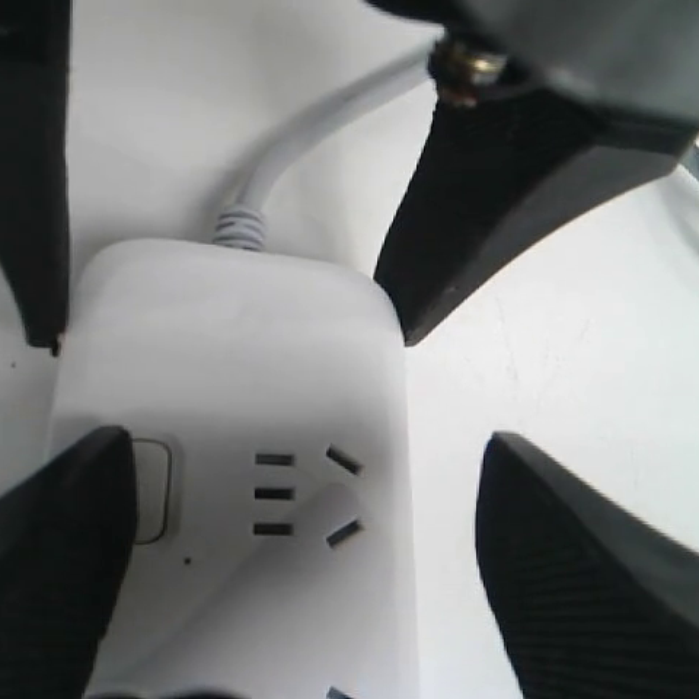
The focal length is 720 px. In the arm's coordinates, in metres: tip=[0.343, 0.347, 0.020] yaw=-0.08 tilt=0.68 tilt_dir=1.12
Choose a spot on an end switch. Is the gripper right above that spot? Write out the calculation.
End switch: pixel (156, 488)
Spot straight below the gripper: (279, 519)
Error right in the image ≈ -0.023 m
Error up in the image ≈ 0.005 m
Image right, in the arm's axes = (cos(yaw), sin(yaw)) = (cos(-0.08), sin(-0.08)) = (0.997, -0.080)
Image up, in the arm's axes = (-sin(yaw), cos(yaw)) = (0.080, 0.997)
Move = error right * image right + error up * image up = -0.023 * (0.997, -0.080) + 0.005 * (0.080, 0.997) = (-0.023, 0.007) m
Goal = tip + move = (0.343, 0.347) + (-0.023, 0.007) = (0.320, 0.354) m
Distance to move = sqrt((-0.023)^2 + 0.007^2) = 0.024 m
Lined up (within 0.02 m)? 0.024 >= 0.02, so no
